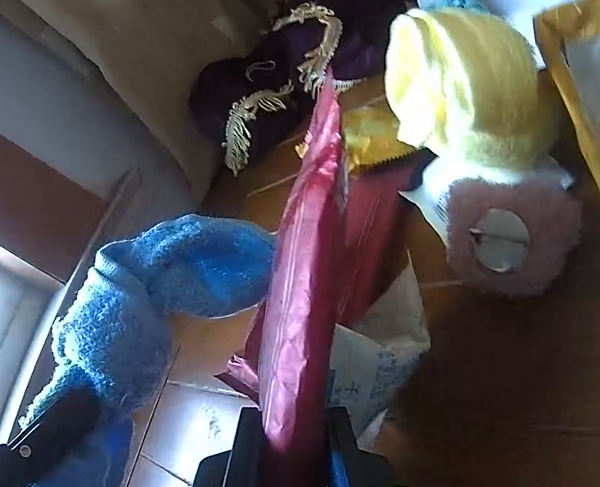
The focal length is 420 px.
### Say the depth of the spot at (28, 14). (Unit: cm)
~35.9cm

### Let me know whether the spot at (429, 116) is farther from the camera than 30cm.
no

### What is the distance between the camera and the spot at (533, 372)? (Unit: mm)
~133mm

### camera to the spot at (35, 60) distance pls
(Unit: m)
~0.400m

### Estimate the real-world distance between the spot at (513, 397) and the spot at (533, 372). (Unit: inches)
~0.5in

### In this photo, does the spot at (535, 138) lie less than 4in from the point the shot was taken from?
no

